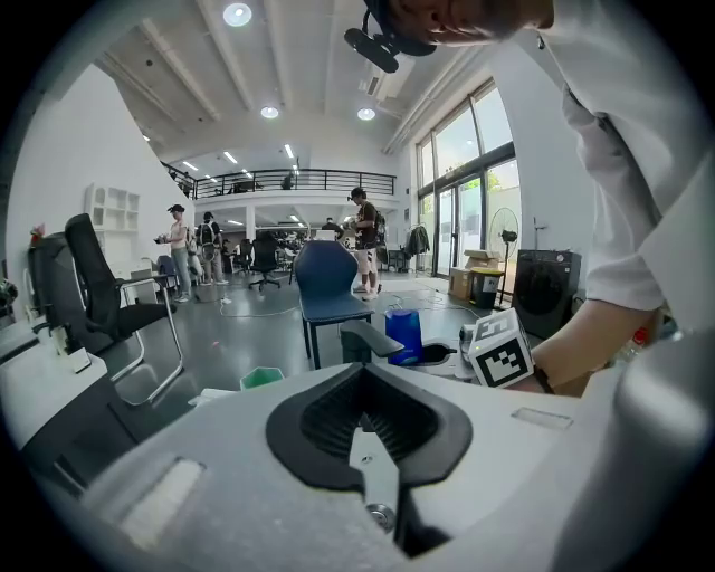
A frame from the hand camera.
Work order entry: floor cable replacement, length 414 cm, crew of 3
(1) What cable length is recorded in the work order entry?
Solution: 414 cm
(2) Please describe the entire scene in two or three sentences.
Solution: A wide-angle camera looks over a pale device with a dark gripper part into a large white room with a grey floor, chairs and a railed upper level. A person in a white top leans in from the right, with a hand near a white cube bearing black marker patterns, close to a blue container. Other people stand farther back, and tall windows and glass doors line the right side.
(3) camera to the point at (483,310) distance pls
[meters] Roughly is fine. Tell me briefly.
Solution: Close to 2.0m.
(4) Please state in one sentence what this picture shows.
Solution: The picture shows a fisheye view from a gripper-mounted camera in a spacious indoor workspace, with a person leaning in at the right and several other people in the background.
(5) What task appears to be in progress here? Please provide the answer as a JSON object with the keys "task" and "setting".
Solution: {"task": "a person appears to be handling a marker-patterned device beside a blue container, possibly to record a manipulation demonstration", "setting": "large indoor workspace"}
